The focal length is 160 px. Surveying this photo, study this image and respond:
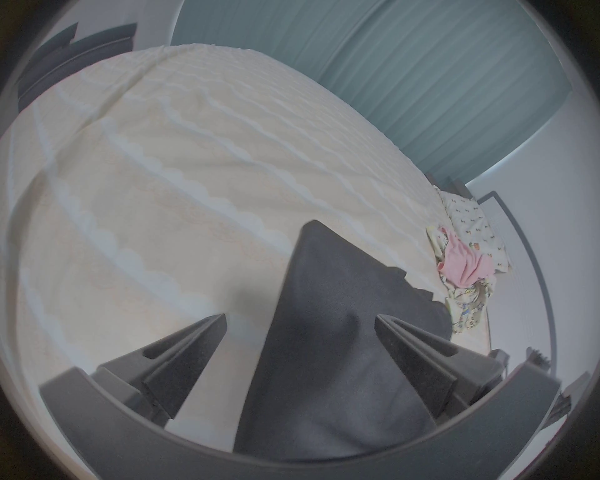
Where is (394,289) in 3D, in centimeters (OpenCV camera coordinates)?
(10.1, 5.2, 15.4)

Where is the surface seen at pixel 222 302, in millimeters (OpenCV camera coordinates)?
(-50, 41, 96)

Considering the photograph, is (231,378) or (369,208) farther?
(369,208)

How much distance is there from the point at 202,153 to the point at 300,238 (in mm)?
131

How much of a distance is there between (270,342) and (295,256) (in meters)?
0.068

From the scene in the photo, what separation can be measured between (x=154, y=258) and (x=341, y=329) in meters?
0.145

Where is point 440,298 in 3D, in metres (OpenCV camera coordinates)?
(0.299, 0.123, 0.265)

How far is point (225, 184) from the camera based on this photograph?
136mm

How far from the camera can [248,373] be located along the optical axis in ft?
0.268

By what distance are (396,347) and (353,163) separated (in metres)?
0.324

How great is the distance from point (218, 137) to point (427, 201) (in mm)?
774

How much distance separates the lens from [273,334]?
0.093 m

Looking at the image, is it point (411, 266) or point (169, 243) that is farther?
point (411, 266)

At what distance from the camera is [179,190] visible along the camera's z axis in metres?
0.112

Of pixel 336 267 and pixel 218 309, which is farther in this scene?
pixel 336 267

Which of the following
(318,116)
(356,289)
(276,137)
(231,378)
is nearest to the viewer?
(231,378)

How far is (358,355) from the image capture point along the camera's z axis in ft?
0.363

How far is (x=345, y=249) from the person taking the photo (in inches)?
5.92

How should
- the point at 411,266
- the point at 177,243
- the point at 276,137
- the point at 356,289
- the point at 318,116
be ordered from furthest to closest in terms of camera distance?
the point at 318,116, the point at 411,266, the point at 276,137, the point at 356,289, the point at 177,243

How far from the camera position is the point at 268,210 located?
0.484 feet

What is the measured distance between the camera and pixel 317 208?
0.183 metres

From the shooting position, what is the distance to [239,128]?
182mm

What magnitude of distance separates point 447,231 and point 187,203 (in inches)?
23.17
